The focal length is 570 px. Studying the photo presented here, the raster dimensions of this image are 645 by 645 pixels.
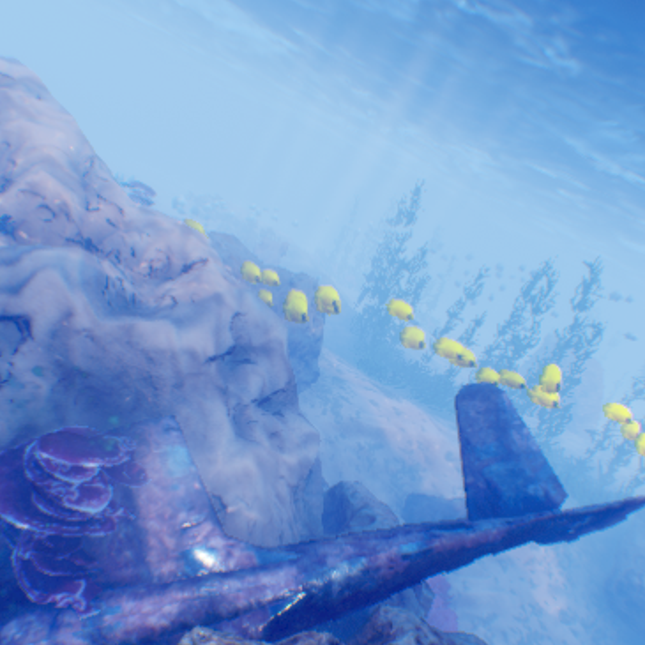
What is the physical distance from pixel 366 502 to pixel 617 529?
1524cm

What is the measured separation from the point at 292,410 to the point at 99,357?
3.65 meters

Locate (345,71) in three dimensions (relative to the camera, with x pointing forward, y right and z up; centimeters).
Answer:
(3508, 140, 1442)

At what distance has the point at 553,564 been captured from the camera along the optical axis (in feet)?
54.9

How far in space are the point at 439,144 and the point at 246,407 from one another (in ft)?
125

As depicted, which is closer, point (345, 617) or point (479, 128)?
point (345, 617)

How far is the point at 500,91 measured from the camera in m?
24.2

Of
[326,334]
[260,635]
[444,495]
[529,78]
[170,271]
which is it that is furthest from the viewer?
[326,334]

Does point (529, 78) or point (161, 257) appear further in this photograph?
point (529, 78)

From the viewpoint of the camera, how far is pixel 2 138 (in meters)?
11.6

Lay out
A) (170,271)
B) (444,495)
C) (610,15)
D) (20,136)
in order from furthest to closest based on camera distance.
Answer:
(444,495), (610,15), (20,136), (170,271)

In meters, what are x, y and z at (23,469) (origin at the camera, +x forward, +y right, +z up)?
(6.84, -3.65, -1.83)

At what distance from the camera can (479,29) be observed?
19212mm

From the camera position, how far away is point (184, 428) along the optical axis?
8.69 m

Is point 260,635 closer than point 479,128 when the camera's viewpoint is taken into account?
Yes

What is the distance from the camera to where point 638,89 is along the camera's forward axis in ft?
57.6

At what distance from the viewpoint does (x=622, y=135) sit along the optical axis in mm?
22047

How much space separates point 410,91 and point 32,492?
30.1 meters

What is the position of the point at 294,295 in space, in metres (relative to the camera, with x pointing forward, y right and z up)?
(11.94, -0.58, 0.47)

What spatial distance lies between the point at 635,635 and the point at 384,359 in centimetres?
1443

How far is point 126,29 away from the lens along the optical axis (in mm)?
71159

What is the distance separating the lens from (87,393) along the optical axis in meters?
8.68

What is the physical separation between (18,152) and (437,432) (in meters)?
14.0
